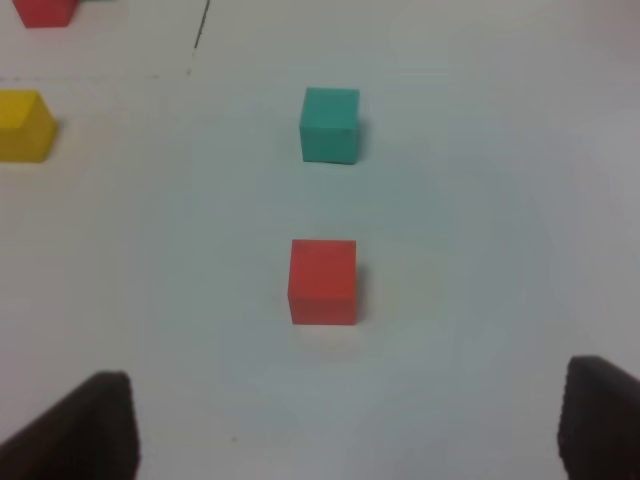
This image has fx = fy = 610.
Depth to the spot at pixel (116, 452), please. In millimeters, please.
109 mm
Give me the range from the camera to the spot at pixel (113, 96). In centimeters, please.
52.0 cm
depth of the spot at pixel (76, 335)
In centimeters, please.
38.8 cm
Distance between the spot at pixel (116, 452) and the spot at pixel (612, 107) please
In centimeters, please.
48.2 cm
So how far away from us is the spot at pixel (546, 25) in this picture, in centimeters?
54.9 cm
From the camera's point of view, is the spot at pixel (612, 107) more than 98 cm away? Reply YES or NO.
NO
